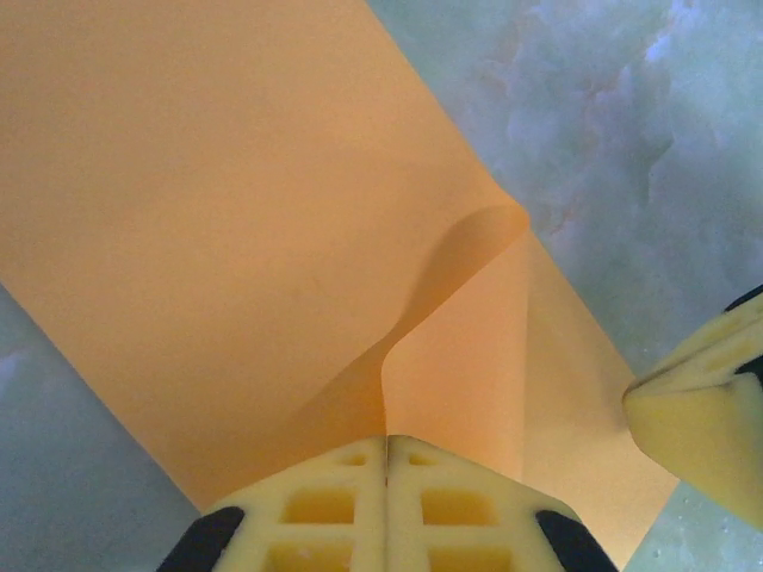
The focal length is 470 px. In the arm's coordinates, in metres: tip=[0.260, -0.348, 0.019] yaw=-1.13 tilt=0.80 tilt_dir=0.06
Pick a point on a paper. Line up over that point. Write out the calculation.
Paper: pixel (359, 237)
Going straight down, the gripper lands at: (377, 429)
Gap right in the picture ≈ -0.005 m
Gap up in the picture ≈ 0.042 m
Picture right, in the arm's axes = (cos(yaw), sin(yaw)) = (cos(-1.13), sin(-1.13)) = (0.427, -0.904)
Picture up, in the arm's axes = (-sin(yaw), cos(yaw)) = (0.904, 0.427)
Move = gap right × picture right + gap up × picture up = -0.005 × (0.427, -0.904) + 0.042 × (0.904, 0.427) = (0.036, 0.022) m
Target = tip + move = (0.260, -0.348) + (0.036, 0.022) = (0.296, -0.326) m
Distance to move = √(0.036² + 0.022²) = 0.042 m
Already lined up (within 0.02 m)? 0.042 ≥ 0.02, so no
